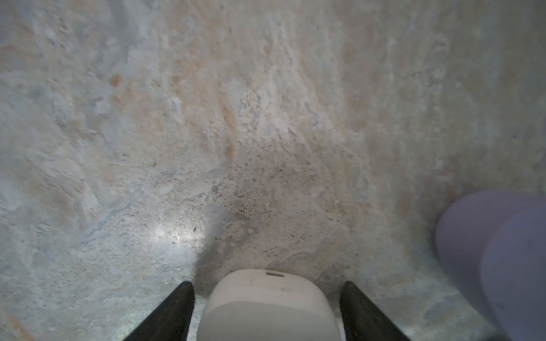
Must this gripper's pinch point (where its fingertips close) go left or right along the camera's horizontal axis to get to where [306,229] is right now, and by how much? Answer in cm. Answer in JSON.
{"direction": "right", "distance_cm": 2.2}

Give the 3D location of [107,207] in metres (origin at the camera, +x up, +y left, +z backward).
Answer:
(-0.010, 0.076, -0.094)

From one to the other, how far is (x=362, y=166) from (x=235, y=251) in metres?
0.07

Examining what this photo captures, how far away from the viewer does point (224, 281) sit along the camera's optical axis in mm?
88

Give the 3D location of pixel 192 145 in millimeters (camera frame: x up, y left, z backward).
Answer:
(16, 32, -86)

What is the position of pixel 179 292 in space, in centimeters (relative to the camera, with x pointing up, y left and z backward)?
(-4.4, 3.7, -8.4)

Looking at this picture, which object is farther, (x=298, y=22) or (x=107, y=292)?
(x=107, y=292)

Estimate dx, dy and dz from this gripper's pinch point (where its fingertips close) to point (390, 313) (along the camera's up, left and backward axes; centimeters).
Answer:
(-1.1, -6.7, -0.4)

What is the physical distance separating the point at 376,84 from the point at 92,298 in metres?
0.17

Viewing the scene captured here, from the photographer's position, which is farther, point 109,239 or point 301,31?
point 109,239

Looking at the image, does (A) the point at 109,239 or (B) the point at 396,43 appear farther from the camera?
(A) the point at 109,239

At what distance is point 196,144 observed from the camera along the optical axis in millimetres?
86

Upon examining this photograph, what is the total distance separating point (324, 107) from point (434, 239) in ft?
0.25

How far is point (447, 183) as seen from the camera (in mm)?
84

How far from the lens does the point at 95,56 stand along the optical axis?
0.264 feet

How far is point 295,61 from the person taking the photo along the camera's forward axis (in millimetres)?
77

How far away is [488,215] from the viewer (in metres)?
0.07

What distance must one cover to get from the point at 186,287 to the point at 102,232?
5.1cm

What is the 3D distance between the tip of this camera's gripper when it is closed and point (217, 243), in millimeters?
32

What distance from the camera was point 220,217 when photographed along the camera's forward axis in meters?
0.09

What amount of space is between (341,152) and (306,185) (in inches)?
0.80

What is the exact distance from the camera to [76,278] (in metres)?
0.10

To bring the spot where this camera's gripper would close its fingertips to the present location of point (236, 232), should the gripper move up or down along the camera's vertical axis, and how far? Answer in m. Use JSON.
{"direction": "up", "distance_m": 0.029}

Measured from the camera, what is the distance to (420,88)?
7.7cm
